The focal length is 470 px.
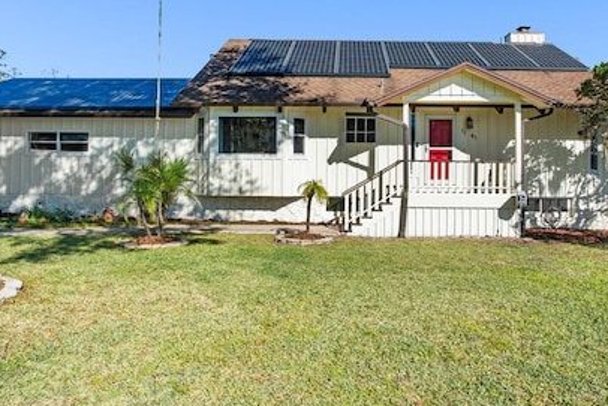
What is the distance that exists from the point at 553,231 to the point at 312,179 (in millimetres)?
6481

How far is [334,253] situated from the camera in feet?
28.7

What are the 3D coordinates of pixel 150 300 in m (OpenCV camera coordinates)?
(-1.79, 1.13, 5.92)

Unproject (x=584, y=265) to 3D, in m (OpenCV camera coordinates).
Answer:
(4.80, 1.07, 7.66)

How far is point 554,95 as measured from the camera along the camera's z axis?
12.0 meters

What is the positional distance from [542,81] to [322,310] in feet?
36.9

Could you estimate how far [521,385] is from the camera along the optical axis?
11.4 feet

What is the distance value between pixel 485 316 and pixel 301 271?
9.79ft

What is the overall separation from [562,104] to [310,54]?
7.89 meters

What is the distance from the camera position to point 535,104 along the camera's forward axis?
1074 centimetres

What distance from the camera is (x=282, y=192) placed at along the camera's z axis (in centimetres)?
1293

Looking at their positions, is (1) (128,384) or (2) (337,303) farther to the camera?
(2) (337,303)

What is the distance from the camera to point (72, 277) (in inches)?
279

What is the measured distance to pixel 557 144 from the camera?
40.4 feet

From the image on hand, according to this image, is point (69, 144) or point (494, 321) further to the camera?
point (69, 144)

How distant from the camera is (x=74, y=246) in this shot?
9763 mm

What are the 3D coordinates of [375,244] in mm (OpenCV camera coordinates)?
(1519, 851, 9776)

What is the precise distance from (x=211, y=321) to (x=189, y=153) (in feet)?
31.1

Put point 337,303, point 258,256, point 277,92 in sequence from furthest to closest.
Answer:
point 277,92
point 258,256
point 337,303

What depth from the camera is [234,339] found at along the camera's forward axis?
457 cm

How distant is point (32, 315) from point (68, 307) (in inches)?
13.9

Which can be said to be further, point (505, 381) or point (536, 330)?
point (536, 330)

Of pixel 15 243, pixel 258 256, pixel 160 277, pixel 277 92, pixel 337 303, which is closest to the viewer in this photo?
pixel 337 303
